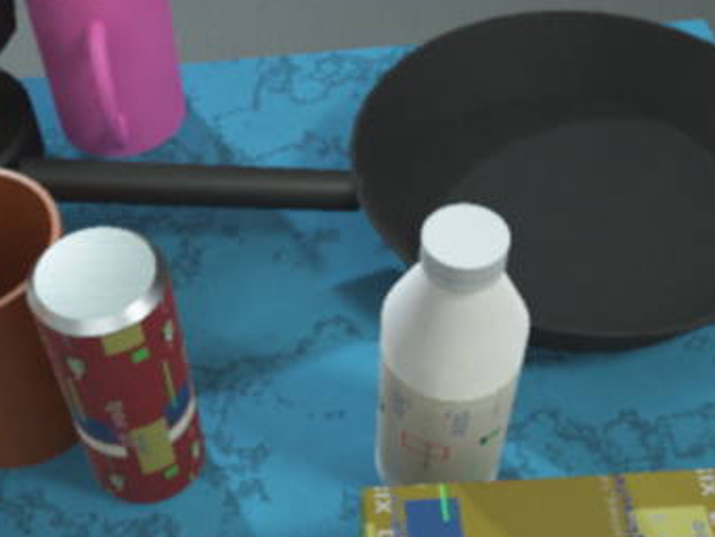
What's the depth of the can at pixel (120, 359) in this frame in mm? Roughly is fine.

The depth of the can at pixel (120, 359) is 378 millimetres.

Any idea how far the surface at (594, 204) is from the surface at (632, 462) in mm? Roughly is fine.

The real-world distance between the surface at (594, 204) and the surface at (632, 462) is approximately 160 millimetres.

Estimate how far the can at pixel (120, 359) lies from the surface at (95, 395) in the physical scene. [mm] Roughly is fine.

As the crow flies, the surface at (95, 395) to the can at pixel (120, 359) is 26 millimetres.

please estimate depth for the surface at (556, 72)
[mm] Roughly is fine.

Judging by eye, the surface at (556, 72) is 639 millimetres from the camera.

camera to the surface at (95, 395) distance pls
[mm] Roughly is fine.

Judging by eye, the surface at (95, 395) is 393 millimetres from the camera.

Quick one: depth of the surface at (479, 445) in mm? Roughly is fine.

The depth at the surface at (479, 445) is 424 millimetres.

Give me the range from the camera to the surface at (594, 204). [mm] Roughly is fine.

From where the picture was taken, the surface at (594, 204) is about 584 millimetres away.

